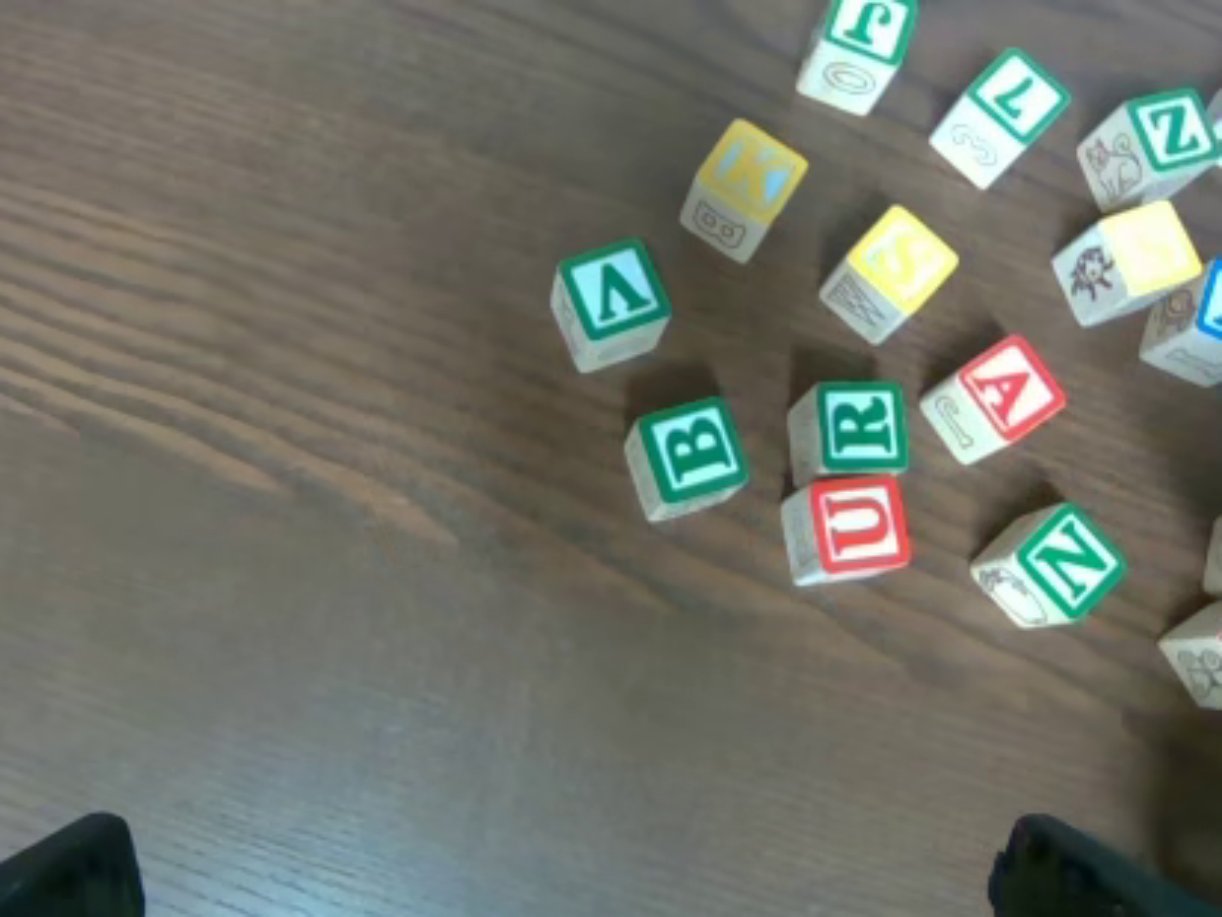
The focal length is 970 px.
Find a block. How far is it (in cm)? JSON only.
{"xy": [1016, 99], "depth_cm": 34.1}
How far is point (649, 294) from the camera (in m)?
0.316
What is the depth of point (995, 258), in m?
0.363
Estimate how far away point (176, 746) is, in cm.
30.7
